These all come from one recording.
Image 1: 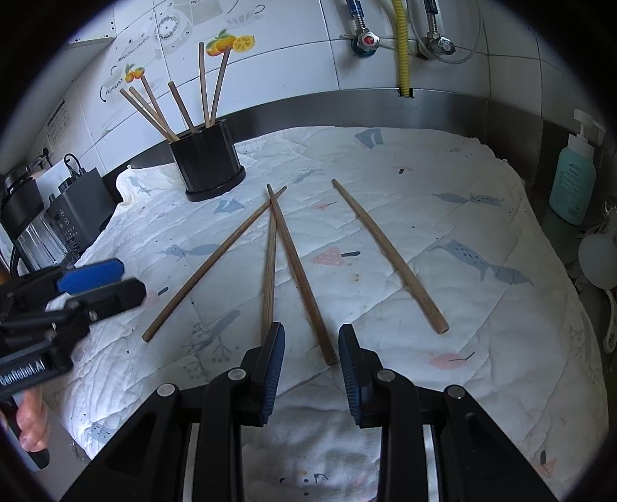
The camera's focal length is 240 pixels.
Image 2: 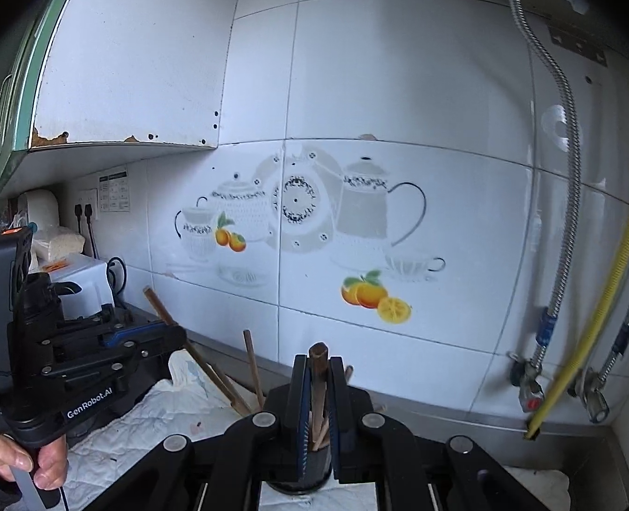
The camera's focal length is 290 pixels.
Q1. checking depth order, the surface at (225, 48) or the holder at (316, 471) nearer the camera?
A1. the holder at (316, 471)

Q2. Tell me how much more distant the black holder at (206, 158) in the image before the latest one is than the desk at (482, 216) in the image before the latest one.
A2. 11.9 centimeters

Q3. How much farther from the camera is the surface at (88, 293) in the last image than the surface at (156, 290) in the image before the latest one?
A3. 26.9 centimeters

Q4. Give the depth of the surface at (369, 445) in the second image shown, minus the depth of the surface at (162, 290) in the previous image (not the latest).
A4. -13.6 centimeters

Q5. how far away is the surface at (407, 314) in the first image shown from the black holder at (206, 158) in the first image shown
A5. 33.9 centimeters

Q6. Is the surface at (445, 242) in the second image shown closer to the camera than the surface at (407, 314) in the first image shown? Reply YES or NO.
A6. NO

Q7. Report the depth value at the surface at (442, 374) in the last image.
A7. 35.7 centimeters

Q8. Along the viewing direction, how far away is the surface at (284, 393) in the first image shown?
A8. 11.7 centimeters

